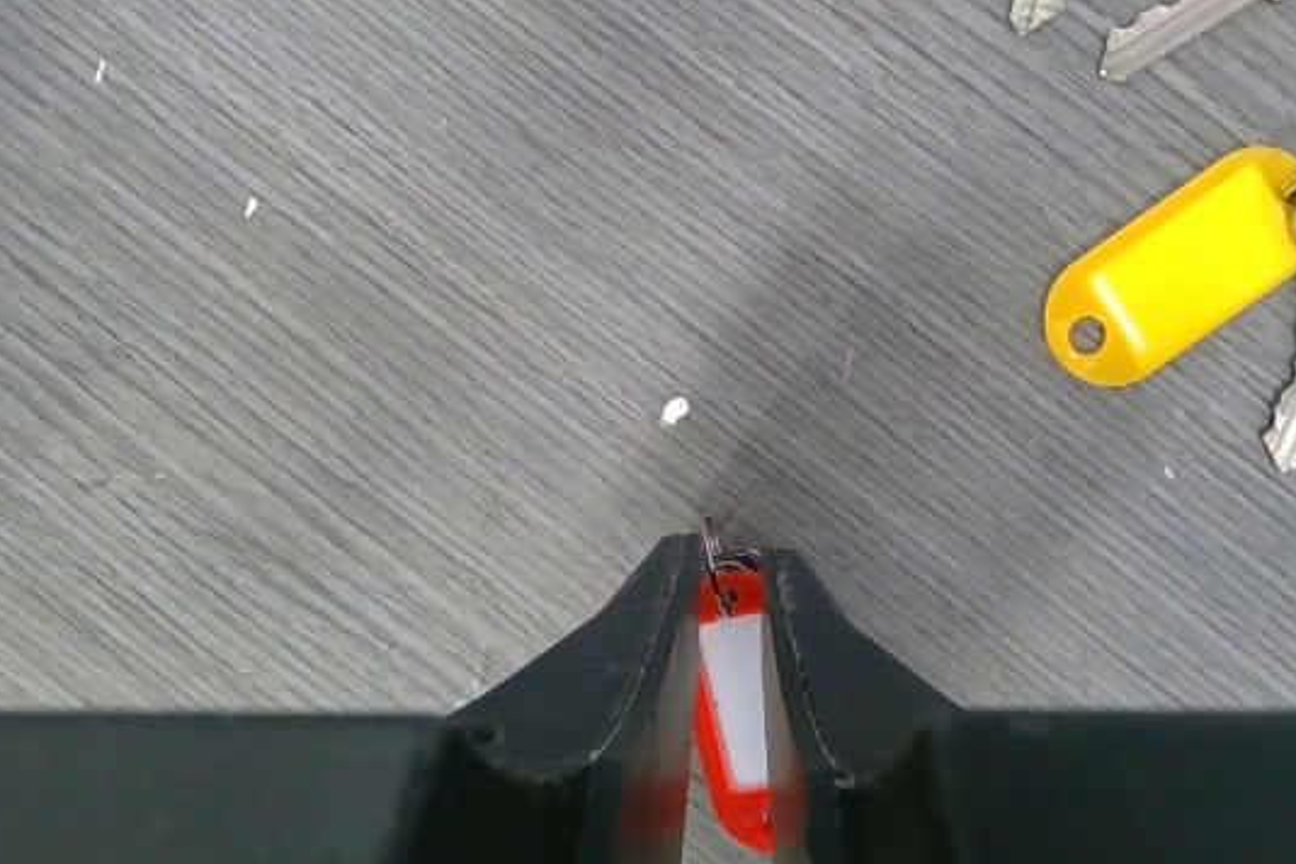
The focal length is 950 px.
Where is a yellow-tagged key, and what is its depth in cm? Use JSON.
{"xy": [1214, 246], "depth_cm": 14.8}
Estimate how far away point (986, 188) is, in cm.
15.3
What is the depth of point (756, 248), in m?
0.15
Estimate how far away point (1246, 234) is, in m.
0.15
